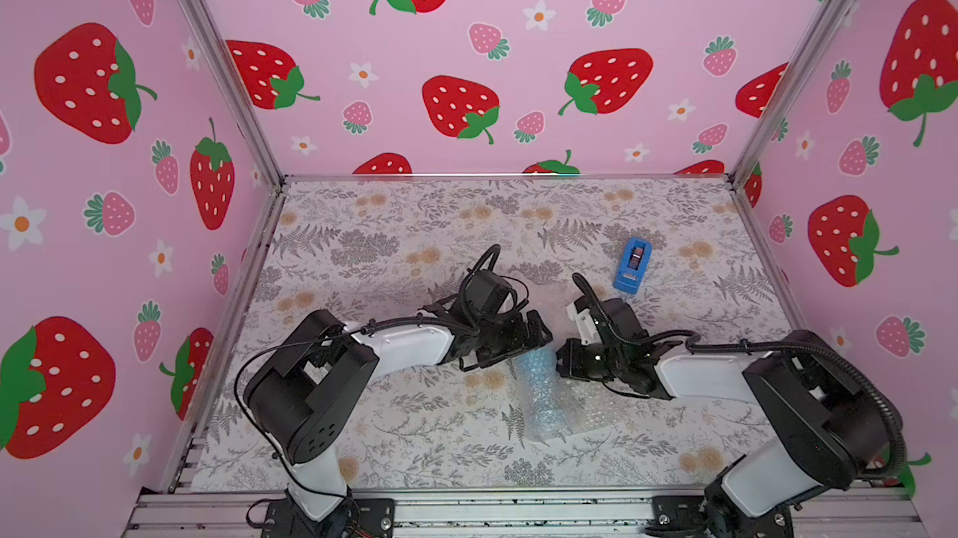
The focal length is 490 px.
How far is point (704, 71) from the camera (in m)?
1.051
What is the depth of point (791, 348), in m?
0.530
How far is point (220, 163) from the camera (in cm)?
102.9
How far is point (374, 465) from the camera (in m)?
0.814
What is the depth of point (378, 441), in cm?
84.1
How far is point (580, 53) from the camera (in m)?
1.023
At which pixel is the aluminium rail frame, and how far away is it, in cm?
(465, 523), 77.0 cm
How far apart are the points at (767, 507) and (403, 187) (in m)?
0.944
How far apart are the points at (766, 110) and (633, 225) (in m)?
0.404
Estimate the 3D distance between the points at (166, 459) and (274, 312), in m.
0.304
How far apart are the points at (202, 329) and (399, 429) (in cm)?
45.1
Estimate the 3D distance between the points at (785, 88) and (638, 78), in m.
0.315
